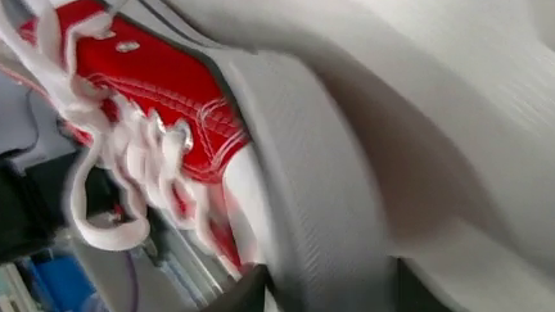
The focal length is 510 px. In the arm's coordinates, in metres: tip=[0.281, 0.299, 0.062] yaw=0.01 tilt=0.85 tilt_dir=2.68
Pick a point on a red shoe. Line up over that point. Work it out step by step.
Red shoe: pixel (158, 99)
Where the gripper would land: (403, 224)
Gap right in the picture ≈ -0.067 m
Gap up in the picture ≈ 0.039 m
Picture right, in the arm's axes = (cos(yaw), sin(yaw)) = (cos(0.01), sin(0.01)) = (1.000, 0.010)
Picture up, in the arm's axes = (-sin(yaw), cos(yaw)) = (-0.010, 1.000)
Move = gap right × picture right + gap up × picture up = -0.067 × (1.000, 0.010) + 0.039 × (-0.010, 1.000) = (-0.067, 0.038) m
New position = tip + move = (0.281, 0.299) + (-0.067, 0.038) = (0.214, 0.337) m
Length of the move = √((-0.067)² + 0.038²) = 0.077 m
Lined up to begin with (within 0.02 m)? 0.077 ≥ 0.02, so no
